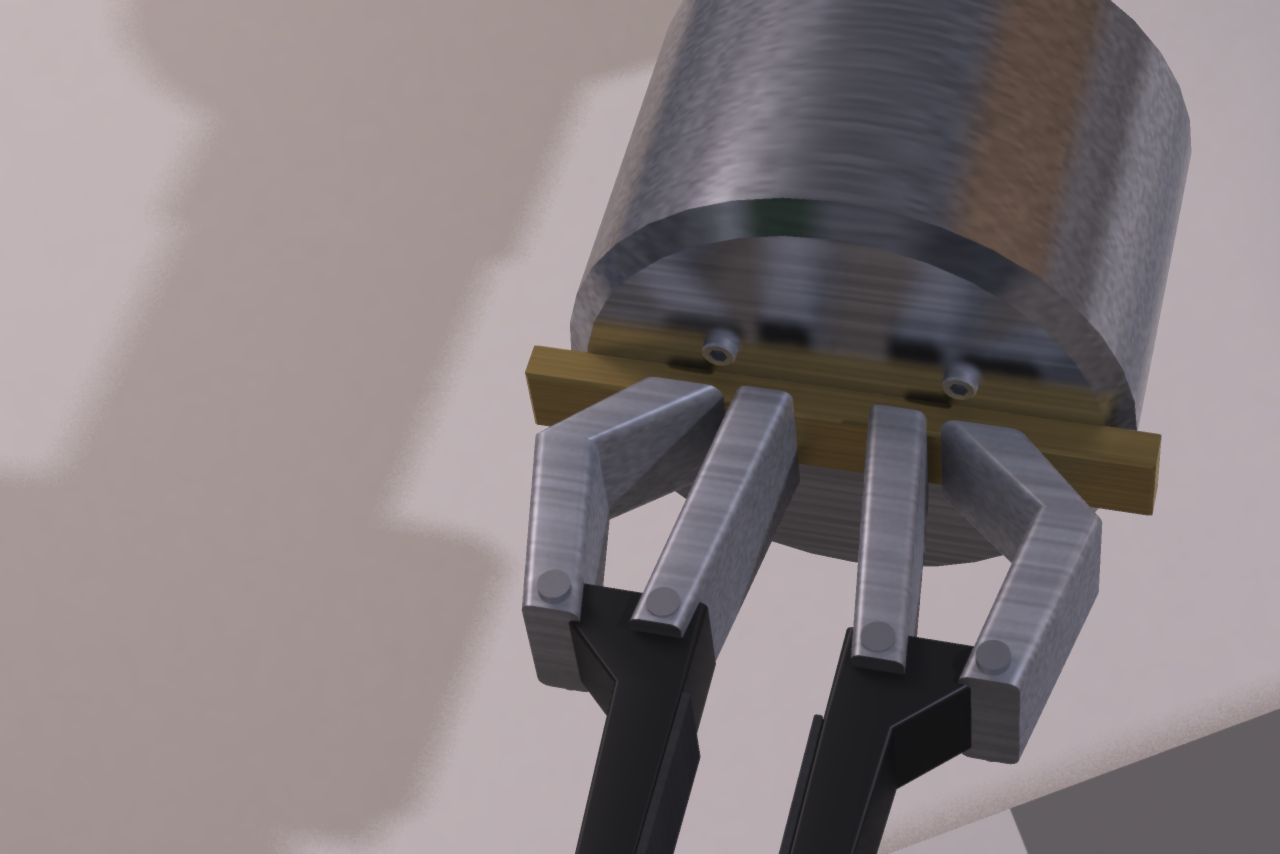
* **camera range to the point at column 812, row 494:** 0.430 m
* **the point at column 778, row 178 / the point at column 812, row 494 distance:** 0.062 m
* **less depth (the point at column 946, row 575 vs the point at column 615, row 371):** the point at column 615, row 371
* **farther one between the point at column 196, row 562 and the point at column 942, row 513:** the point at column 196, row 562
